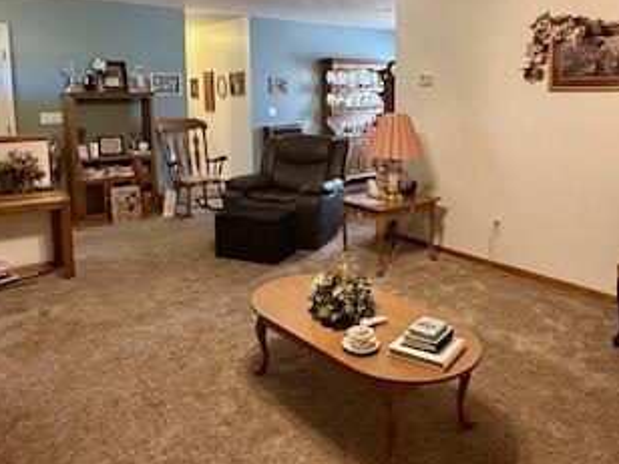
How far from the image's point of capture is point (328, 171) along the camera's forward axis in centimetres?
470

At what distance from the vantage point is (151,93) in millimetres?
5778

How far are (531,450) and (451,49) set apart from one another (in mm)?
3069

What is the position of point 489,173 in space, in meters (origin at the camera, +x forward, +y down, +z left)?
(3.99, -0.49, -1.46)

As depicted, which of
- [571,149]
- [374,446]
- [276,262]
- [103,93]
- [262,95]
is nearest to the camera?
[374,446]

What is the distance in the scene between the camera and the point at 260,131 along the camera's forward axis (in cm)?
704

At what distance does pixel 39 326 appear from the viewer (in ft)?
10.8

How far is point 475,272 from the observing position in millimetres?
4016

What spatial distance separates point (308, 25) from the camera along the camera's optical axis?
282 inches

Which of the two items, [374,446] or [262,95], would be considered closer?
[374,446]

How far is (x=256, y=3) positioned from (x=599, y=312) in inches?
183

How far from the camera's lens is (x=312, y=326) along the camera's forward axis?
2311 millimetres

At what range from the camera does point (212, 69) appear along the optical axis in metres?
7.62

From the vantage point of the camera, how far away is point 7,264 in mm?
4016

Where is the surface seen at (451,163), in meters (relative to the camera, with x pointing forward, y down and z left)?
(4.28, -0.62, -1.23)

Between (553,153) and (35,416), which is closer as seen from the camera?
(35,416)

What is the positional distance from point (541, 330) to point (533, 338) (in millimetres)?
127

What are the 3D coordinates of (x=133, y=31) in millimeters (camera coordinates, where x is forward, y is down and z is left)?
(5850, -2402, 2047)

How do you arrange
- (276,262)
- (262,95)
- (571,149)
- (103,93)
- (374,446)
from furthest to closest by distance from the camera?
(262,95) → (103,93) → (276,262) → (571,149) → (374,446)

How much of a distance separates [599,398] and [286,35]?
6042 millimetres

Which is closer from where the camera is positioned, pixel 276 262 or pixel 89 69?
pixel 276 262

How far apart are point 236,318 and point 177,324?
13.4 inches

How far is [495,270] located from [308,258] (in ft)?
5.02
